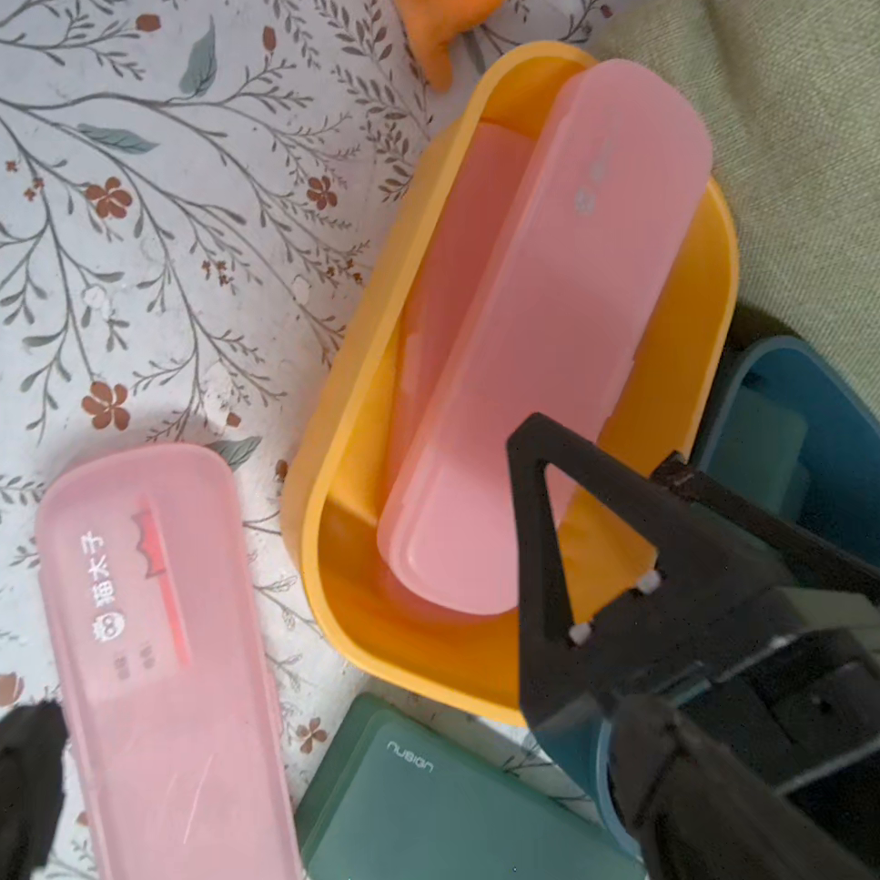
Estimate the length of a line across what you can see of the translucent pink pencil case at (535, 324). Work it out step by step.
Real span ≈ 21.0 cm
Opposite edges: (406, 585), (658, 78)
Span in pixels = √((658 − 406)² + (585 − 78)²) = 566 px
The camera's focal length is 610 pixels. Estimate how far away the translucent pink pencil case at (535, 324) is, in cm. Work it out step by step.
Distance = focal length × real span ÷ span in pixels = 610 × 21.0 ÷ 566 = 22.6 cm
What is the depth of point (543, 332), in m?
0.240
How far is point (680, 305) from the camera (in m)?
0.295
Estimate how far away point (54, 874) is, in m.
0.233
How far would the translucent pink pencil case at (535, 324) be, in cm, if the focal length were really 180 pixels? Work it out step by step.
Distance = focal length × real span ÷ span in pixels = 180 × 21.0 ÷ 566 = 6.7 cm
